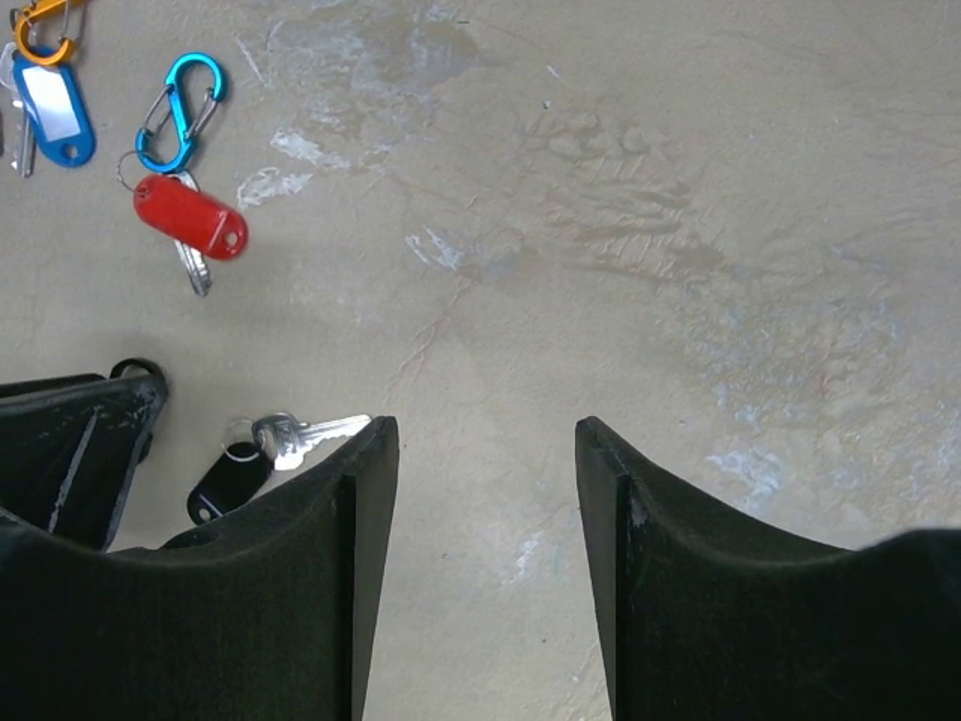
Where would the blue clip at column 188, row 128 land, bottom or top, once the image is given a quarter-turn counterclockwise?
1. bottom
2. top
1.

If the gripper must move away from the small silver key at column 281, row 436, should it shift right or left in this view?
1. right
2. left
1.

Would a gripper entering from the left border of the photo reach the small silver key at column 281, row 436 sooner than one entering from the right border?
1. yes
2. no
1.

